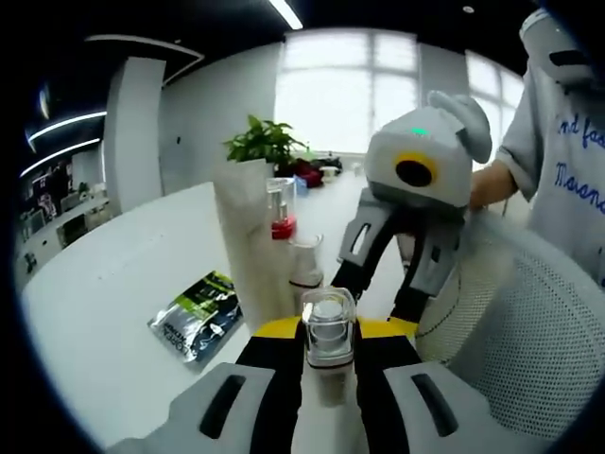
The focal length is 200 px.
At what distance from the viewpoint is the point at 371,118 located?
190.8 cm

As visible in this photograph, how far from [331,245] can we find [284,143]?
693 millimetres

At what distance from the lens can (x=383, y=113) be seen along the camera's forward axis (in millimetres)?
1863

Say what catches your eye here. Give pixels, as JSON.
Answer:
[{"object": "clear-capped bottle", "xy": [328, 326]}]

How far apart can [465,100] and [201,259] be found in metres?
0.44

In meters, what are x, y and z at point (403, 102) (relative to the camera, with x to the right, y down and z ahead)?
(0.910, -1.461, 1.760)

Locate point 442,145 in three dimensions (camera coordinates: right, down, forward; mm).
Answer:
(65, -47, 85)

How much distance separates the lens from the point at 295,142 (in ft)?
3.13

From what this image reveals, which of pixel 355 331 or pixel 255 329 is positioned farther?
pixel 255 329

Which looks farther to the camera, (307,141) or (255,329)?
(307,141)

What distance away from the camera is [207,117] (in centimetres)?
202.4

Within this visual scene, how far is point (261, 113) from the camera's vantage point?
1.99 m

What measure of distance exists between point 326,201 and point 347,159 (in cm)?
140.0

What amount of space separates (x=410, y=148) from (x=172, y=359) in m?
0.29

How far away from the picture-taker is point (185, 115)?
6.590 feet

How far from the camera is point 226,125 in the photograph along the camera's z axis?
2.06 meters

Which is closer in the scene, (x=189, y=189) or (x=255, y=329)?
(x=255, y=329)

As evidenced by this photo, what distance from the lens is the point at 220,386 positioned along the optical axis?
1.76 inches
